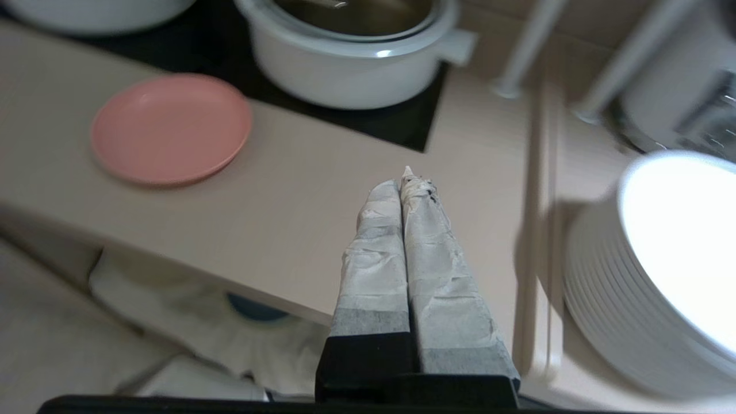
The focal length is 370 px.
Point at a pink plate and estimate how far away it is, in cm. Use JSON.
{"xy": [172, 124], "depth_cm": 48.8}
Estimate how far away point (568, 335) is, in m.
0.40
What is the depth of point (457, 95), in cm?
59.3
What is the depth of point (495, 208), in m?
0.48
